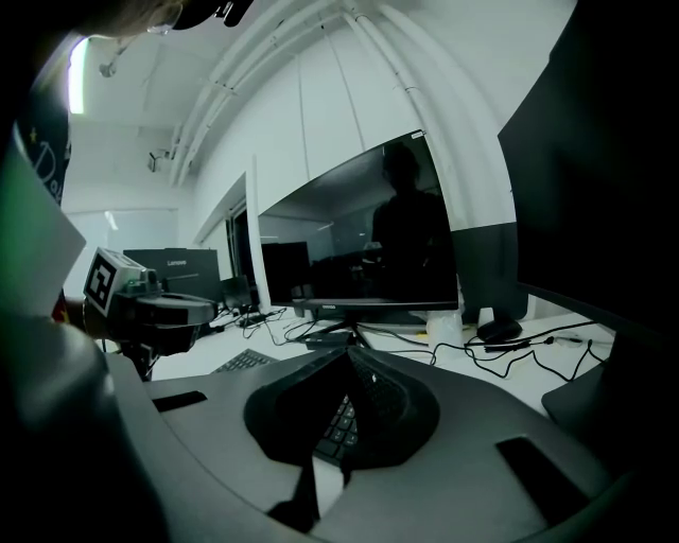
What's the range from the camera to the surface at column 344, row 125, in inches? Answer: It's 22.9 inches away.
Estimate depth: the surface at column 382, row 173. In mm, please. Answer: Close to 303 millimetres.
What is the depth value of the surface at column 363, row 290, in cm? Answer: Close to 36.9 centimetres.
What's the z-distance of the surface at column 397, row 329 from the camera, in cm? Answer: It's about 43.4 centimetres away.
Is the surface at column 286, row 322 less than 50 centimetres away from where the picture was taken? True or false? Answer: false
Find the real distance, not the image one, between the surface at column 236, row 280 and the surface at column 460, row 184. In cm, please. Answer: It's about 128.5 centimetres.
